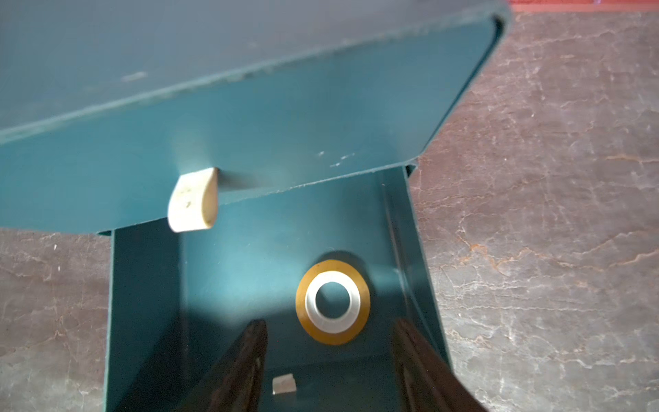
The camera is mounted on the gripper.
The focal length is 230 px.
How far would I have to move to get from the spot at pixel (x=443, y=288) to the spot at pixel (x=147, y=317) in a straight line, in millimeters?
Just about 256 mm.

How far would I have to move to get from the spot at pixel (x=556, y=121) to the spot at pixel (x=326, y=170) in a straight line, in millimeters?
Just about 316 mm.

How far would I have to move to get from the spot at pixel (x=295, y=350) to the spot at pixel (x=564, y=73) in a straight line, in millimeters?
Just about 408 mm.

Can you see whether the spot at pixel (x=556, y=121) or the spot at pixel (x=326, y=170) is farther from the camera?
That's the spot at pixel (x=556, y=121).

